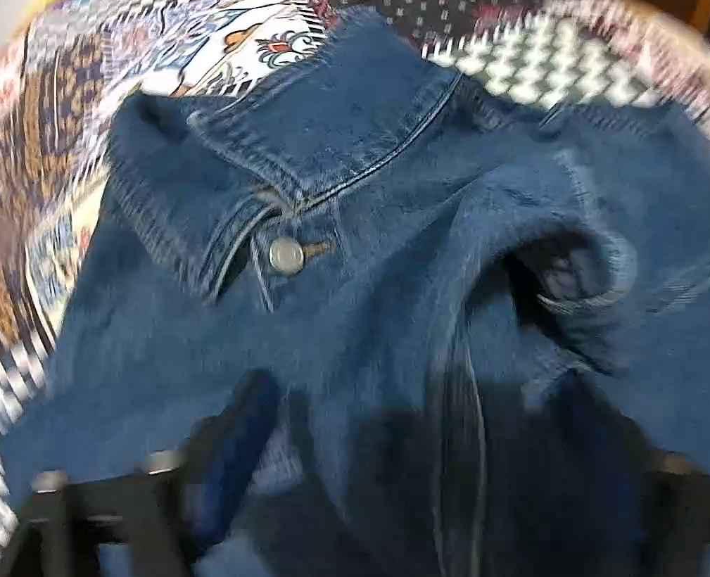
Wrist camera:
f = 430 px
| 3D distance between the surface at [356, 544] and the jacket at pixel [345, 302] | 10.3 cm |
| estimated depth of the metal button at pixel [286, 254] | 19.8 cm |
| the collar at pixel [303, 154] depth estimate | 20.8 cm |
